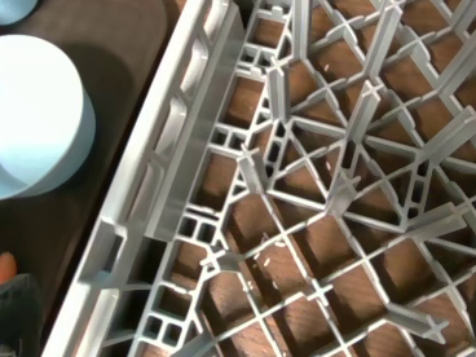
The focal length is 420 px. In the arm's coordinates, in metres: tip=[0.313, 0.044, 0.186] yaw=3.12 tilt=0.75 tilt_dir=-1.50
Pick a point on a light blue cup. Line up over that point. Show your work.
Light blue cup: at (5, 118)
Going straight down, the gripper lands at: (282, 298)
Gap right in the image ≈ -0.216 m
Gap up in the image ≈ 0.130 m
Image right, in the arm's axes = (cos(yaw), sin(yaw)) = (cos(3.12), sin(3.12)) = (-1.000, 0.022)
Image up, in the arm's axes = (-sin(yaw), cos(yaw)) = (-0.022, -1.000)
Move = gap right · image right + gap up · image up = -0.216 · (-1.000, 0.022) + 0.130 · (-0.022, -1.000) = (0.213, -0.135) m
Target = tip + move = (0.313, 0.044) + (0.213, -0.135) = (0.526, -0.091) m
Distance to move = √(0.213² + (-0.135)²) = 0.252 m
Lined up to begin with (within 0.02 m)? 0.252 ≥ 0.02, so no
